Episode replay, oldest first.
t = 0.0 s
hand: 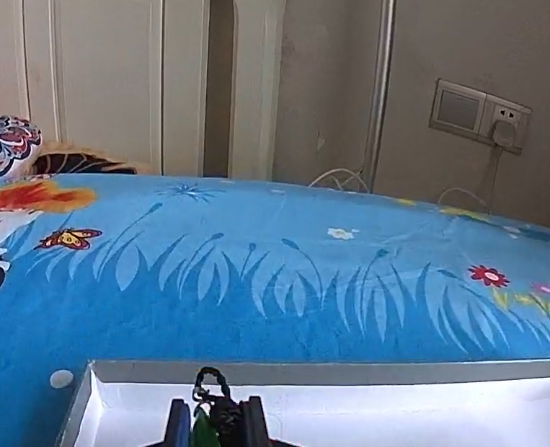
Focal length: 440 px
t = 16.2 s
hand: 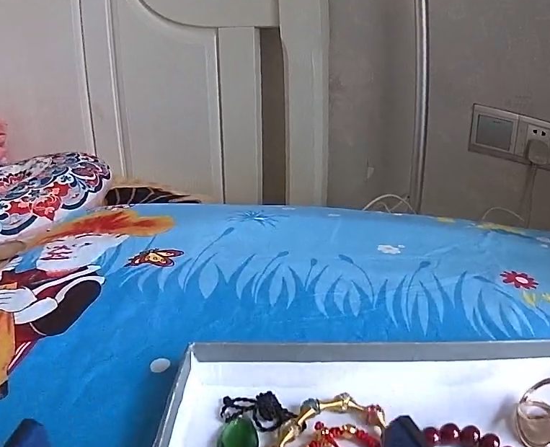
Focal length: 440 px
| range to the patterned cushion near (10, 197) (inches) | 24 |
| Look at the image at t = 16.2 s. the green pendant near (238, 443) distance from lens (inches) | 8 |
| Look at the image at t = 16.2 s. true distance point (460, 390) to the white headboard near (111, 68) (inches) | 36 |
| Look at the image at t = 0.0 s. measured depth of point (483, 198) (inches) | 30 |
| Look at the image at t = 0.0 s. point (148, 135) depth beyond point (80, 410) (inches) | 26 |
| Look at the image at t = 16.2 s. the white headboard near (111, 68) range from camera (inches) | 35 |
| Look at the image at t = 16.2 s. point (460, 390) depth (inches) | 9 |
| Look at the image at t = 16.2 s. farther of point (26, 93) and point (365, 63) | point (26, 93) |
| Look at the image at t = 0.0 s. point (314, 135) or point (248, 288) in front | point (248, 288) |
